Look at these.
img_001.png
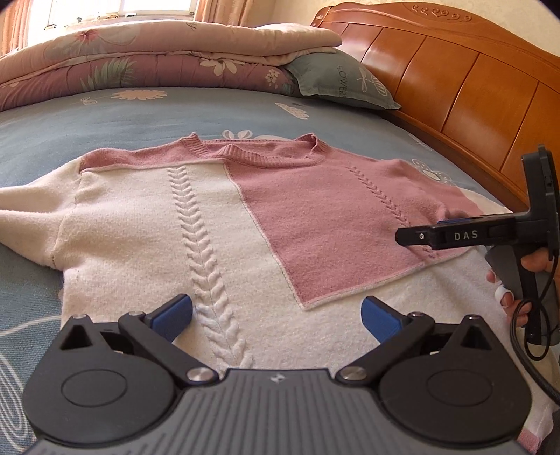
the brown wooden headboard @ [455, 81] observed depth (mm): 640
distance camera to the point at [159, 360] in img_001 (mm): 64
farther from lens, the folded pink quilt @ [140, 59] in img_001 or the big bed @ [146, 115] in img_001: folded pink quilt
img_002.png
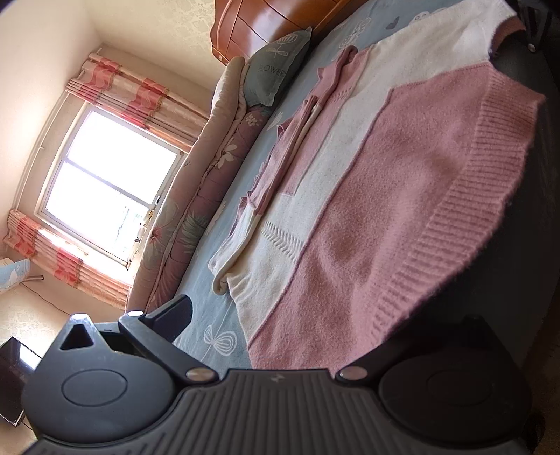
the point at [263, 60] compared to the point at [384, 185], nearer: point at [384, 185]
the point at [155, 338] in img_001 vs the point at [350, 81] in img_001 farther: point at [350, 81] in img_001
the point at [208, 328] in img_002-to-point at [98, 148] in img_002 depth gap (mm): 1806
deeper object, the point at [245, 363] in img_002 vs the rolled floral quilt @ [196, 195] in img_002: rolled floral quilt @ [196, 195] in img_002
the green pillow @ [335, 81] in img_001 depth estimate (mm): 728
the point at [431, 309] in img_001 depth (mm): 184
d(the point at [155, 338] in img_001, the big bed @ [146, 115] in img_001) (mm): 446
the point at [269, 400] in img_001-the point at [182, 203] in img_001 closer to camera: point at [269, 400] in img_001
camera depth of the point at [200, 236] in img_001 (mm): 193
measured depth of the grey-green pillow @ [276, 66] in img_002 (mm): 871
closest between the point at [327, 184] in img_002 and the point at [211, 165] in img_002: point at [327, 184] in img_002
